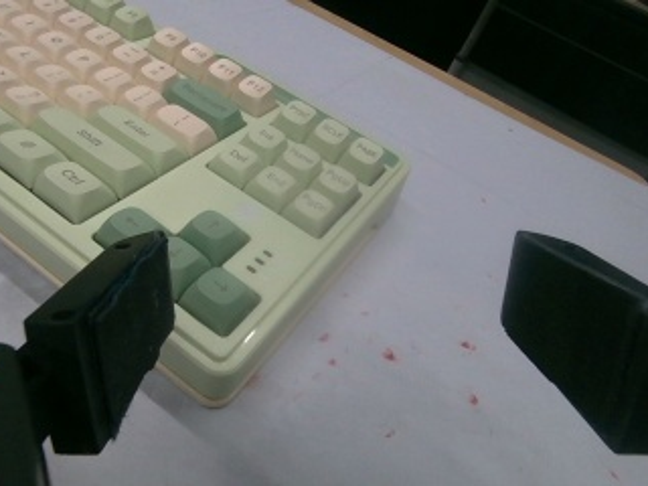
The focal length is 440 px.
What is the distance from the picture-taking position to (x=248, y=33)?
36.1cm

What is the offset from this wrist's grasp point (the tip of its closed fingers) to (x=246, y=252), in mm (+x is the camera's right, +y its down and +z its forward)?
(-32, -3, 46)

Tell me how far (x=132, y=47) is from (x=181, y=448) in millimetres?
185

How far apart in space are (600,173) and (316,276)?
33.8 cm

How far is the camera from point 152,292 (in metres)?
0.088

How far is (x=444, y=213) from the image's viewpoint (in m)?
0.264

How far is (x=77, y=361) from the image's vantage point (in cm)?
6.2

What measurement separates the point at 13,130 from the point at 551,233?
0.297 meters

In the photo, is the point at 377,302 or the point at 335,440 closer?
the point at 335,440

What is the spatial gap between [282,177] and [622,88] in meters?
1.590

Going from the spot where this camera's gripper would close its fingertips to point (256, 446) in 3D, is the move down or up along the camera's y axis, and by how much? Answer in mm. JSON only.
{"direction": "down", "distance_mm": 57}

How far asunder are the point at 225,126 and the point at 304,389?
0.118 metres

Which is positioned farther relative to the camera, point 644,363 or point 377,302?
point 377,302

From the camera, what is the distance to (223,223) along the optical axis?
6.14 inches

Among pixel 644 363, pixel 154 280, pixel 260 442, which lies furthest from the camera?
pixel 260 442

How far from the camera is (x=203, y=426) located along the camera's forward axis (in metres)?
0.135

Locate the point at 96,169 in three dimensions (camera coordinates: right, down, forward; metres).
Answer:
(-0.084, -0.027, 0.158)

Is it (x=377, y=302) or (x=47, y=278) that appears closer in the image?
(x=47, y=278)

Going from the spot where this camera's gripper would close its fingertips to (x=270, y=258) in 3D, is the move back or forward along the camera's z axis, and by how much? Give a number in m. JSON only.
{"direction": "forward", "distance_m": 0.047}

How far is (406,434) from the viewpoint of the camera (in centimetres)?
15.7

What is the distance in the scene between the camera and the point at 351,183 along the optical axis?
18.9cm

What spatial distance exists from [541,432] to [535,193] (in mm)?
194

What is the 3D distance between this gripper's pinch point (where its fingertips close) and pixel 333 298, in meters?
0.078

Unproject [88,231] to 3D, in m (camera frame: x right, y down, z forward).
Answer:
(-0.079, -0.004, 0.144)

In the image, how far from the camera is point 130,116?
181 millimetres

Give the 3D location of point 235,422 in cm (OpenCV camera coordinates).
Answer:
(-2.8, 5.7, 13.9)

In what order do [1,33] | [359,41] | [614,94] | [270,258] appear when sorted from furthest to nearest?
[614,94], [359,41], [1,33], [270,258]
